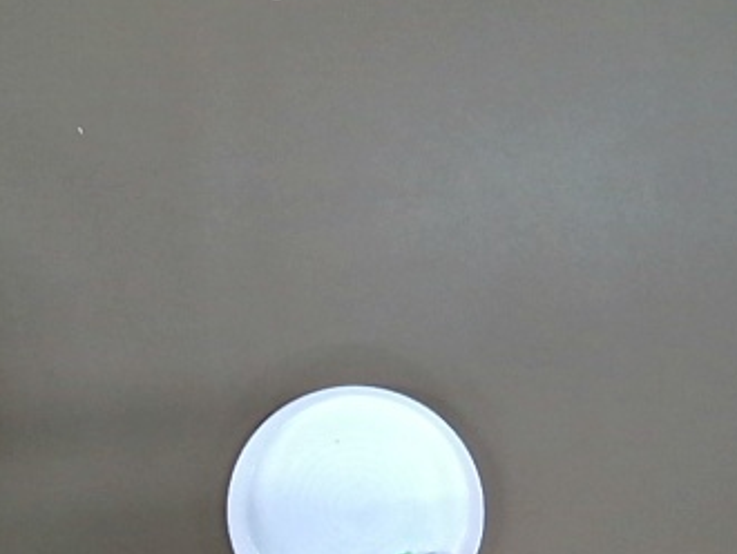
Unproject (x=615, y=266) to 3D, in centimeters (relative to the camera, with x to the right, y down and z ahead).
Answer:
(17.7, -0.6, 62.0)

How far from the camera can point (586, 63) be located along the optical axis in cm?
62.0

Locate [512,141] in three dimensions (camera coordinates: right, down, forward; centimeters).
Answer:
(10.2, -9.4, 62.2)

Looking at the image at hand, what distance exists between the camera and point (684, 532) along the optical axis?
24.34 inches

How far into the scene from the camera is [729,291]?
617mm

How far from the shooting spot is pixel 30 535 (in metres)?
0.63

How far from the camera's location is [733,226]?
2.025ft

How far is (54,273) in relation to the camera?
632mm

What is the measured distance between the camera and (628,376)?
0.62 m

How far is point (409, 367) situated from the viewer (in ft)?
2.05

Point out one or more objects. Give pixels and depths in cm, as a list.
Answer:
- white plate (320, 481): 62.3 cm

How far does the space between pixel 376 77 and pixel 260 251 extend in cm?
14.8

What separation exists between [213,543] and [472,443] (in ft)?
0.68

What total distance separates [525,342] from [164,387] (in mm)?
265

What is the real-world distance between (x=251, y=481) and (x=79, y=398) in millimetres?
141
